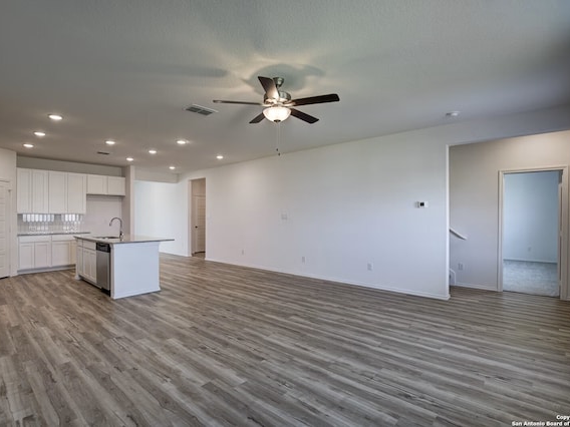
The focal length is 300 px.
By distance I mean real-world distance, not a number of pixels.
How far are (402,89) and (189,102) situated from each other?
254 cm

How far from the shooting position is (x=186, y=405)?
6.88 feet

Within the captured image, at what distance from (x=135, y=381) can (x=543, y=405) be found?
3.05 m

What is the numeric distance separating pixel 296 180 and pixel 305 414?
5221mm

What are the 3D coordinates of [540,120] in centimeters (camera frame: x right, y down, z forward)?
(345, -126, 411)

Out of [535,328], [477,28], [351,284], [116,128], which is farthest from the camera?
[351,284]

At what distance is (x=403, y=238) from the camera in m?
5.24

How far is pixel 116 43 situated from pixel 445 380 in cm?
384

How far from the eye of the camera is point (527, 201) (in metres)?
8.99

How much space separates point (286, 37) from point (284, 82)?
2.58ft

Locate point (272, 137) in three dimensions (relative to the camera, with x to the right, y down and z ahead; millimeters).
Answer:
(-235, -1395, 5465)

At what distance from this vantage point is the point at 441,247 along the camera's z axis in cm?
485

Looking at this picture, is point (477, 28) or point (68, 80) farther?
point (68, 80)

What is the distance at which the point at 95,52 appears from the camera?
99.2 inches

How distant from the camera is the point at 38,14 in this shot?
2.02 meters

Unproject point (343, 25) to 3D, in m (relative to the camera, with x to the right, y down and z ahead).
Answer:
(0.43, -1.39, 2.20)

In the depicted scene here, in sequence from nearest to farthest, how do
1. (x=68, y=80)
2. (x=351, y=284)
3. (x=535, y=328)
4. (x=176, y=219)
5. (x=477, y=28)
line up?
(x=477, y=28)
(x=68, y=80)
(x=535, y=328)
(x=351, y=284)
(x=176, y=219)

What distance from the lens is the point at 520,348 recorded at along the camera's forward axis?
10.1 feet

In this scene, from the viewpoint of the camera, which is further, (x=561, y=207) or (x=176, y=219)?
(x=176, y=219)

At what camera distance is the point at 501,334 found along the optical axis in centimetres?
343

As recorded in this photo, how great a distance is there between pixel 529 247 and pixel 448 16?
9406mm

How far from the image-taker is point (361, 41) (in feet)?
7.88

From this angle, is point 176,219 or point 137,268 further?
point 176,219
